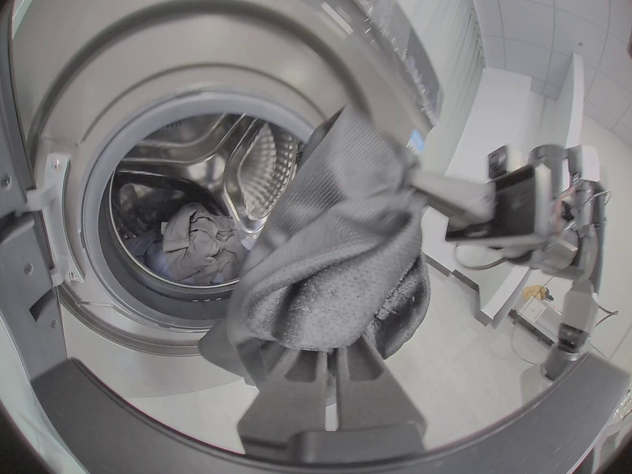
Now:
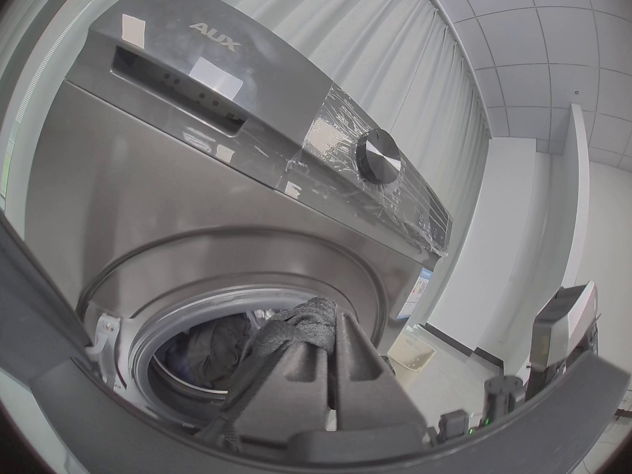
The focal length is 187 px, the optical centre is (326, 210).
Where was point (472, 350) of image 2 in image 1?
[451, 271]
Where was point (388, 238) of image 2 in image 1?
[379, 66]
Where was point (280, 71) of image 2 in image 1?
out of view
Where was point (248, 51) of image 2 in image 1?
out of view
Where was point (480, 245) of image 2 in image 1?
[465, 170]
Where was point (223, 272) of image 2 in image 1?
[192, 60]
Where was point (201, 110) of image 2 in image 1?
out of view
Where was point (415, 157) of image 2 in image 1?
hidden
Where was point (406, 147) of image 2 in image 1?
hidden
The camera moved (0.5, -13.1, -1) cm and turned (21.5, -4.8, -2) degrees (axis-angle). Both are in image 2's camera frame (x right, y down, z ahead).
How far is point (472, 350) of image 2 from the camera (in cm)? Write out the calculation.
Match in image 1: (451, 271)
Lens distortion: too large to triangulate
Estimated depth ≈ 139.5 cm
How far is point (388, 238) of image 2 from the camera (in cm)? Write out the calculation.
Match in image 1: (379, 66)
Lens distortion: too large to triangulate
Estimated depth ≈ 24.6 cm
